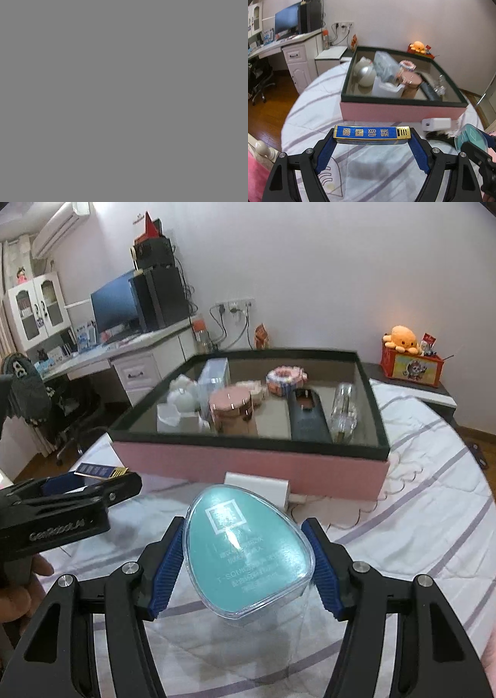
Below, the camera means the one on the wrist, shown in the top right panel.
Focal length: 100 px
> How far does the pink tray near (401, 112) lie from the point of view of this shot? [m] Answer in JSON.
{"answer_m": 0.17}
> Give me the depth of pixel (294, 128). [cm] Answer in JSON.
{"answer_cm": 15}
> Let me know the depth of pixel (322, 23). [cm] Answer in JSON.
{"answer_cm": 96}
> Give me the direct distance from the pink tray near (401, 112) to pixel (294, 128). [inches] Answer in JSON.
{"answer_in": 8}
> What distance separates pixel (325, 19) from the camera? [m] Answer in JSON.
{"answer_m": 0.94}
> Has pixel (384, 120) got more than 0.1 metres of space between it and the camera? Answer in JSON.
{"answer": true}
